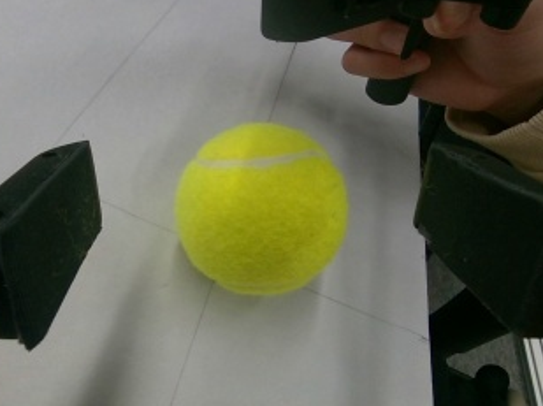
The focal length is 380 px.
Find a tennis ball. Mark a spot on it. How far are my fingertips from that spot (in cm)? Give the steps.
Where the fingertips would meet: pixel (250, 178), depth: about 10.8 cm
Tennis ball: pixel (260, 206), depth: about 12.0 cm
Ahead = object depth - fingertip depth = 12.0 - 10.8 = 1.2 cm
Right of the fingertips: about 0.4 cm
Down from the fingertips: about 0.8 cm
Distance = sqrt(ahead^2 + right^2 + down^2) = sqrt(1.2^2 + 0.4^2 + 0.8^2) = 1.5 cm
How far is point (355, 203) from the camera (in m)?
0.220
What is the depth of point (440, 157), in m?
0.092
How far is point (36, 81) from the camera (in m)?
0.199
